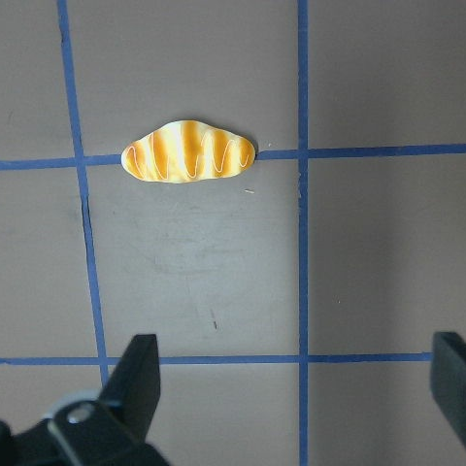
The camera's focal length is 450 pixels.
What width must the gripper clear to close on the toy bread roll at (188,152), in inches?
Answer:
approx. 2.4 in
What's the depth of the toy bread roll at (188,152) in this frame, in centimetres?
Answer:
approx. 45.1 cm
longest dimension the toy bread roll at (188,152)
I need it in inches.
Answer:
approx. 5.2 in
